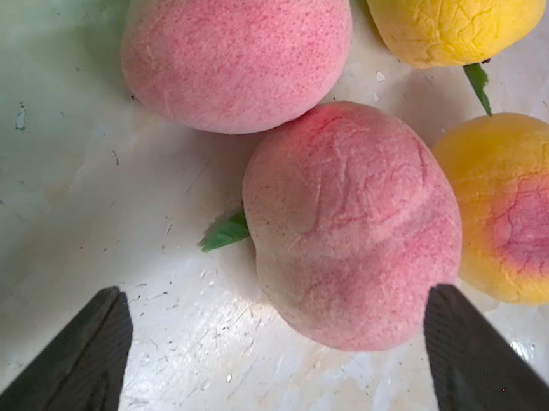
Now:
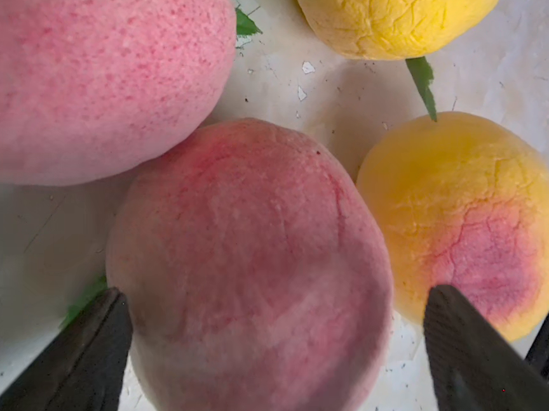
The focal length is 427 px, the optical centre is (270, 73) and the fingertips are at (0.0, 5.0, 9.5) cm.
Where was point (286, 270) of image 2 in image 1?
[388, 190]
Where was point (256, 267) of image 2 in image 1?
[368, 186]
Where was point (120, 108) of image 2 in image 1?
[294, 71]
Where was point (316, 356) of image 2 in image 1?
[410, 253]
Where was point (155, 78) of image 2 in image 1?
[315, 53]
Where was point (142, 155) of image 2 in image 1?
[295, 110]
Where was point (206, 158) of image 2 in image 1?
[325, 119]
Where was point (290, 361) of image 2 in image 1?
[393, 253]
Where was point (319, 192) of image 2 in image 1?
[408, 145]
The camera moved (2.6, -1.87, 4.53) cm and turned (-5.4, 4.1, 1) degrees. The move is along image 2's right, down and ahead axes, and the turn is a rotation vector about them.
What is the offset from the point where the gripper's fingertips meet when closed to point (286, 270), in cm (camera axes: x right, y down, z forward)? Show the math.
In image 1: (388, 190)
Lens distortion: small
Corrected for the turn = (388, 190) rotated by (5.4, -4.1, -1) degrees = (355, 144)
Parallax in y = 144 - 270 = -126 px
Pixels from centre = 144 - 73 = 71 px
Depth = (focal length × move down - pixels from centre × move ahead) / parallax = (427 × (-1.87) - 71 × 4.53) / (-126) = (-798.49 - 321.63) / (-126) = -1120.12 / (-126) = 8.9 cm
Right of the camera ≈ 0.3 cm
Down from the camera ≈ 3.8 cm
From the fingertips = (right, down, depth) - fingertips = (0.3, 3.8, 8.9) - (0.0, 5.0, 9.5) = (0.3, -1.2, -0.6) cm
If I closed now, would that point be between the fingertips? maybe
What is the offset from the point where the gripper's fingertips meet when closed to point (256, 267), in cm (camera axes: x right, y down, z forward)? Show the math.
In image 1: (368, 186)
Lens distortion: small
Corrected for the turn = (368, 186) rotated by (5.4, -4.1, -1) degrees = (336, 141)
Parallax in y = 141 - 267 = -126 px
Pixels from centre = 141 - 73 = 68 px
Depth = (focal length × move down - pixels from centre × move ahead) / parallax = (427 × (-1.87) - 68 × 4.53) / (-126) = (-798.49 - 308.04) / (-126) = -1106.53 / (-126) = 8.8 cm
Right of the camera ≈ -0.3 cm
Down from the camera ≈ 3.8 cm
From the fingertips = (right, down, depth) - fingertips = (-0.3, 3.8, 8.8) - (0.0, 5.0, 9.5) = (-0.3, -1.2, -0.7) cm
If I closed now, would that point be between the fingertips? maybe
